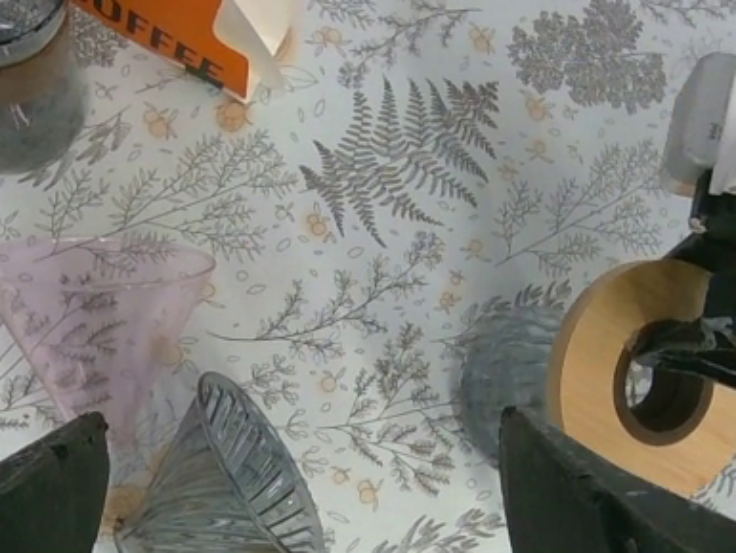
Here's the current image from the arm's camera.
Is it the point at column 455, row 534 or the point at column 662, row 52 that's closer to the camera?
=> point at column 455, row 534
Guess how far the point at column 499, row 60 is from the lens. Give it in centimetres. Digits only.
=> 53
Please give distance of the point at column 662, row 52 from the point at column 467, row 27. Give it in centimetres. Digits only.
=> 16
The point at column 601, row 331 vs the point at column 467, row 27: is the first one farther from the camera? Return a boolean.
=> False
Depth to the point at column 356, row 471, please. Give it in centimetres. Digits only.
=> 44
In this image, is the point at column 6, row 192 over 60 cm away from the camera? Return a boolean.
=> False
